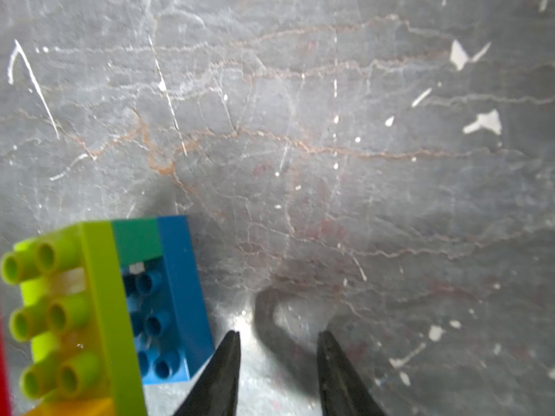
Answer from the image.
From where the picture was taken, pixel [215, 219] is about 0.11 m away.
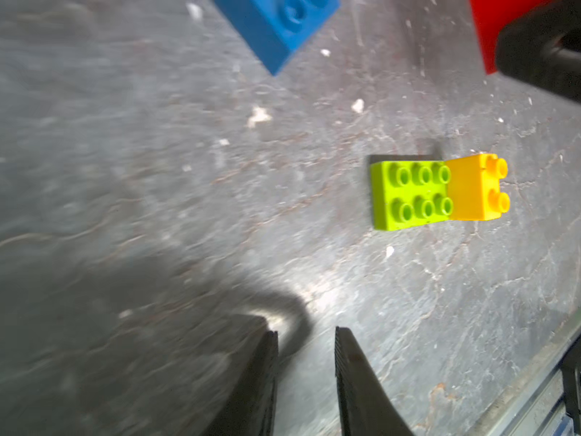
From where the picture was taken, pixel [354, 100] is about 0.12 m away.
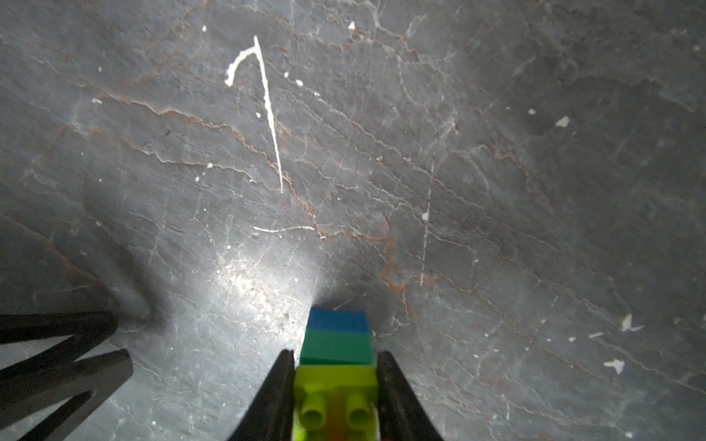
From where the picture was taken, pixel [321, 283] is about 0.13 m away.
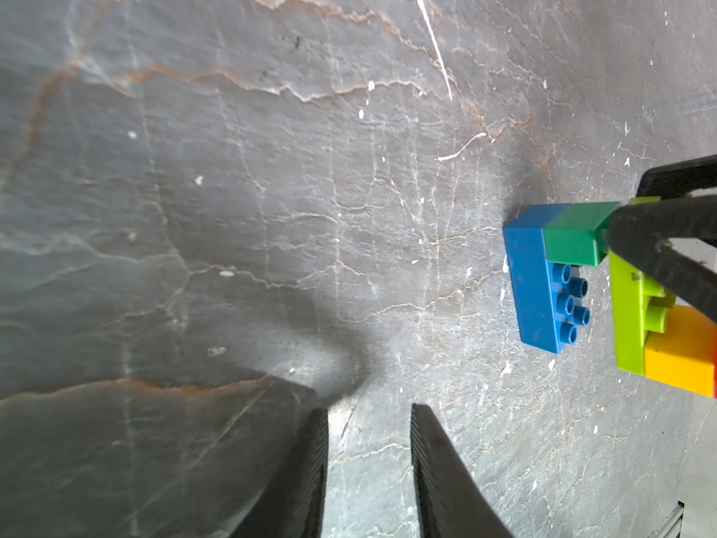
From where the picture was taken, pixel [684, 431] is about 0.48 m away.
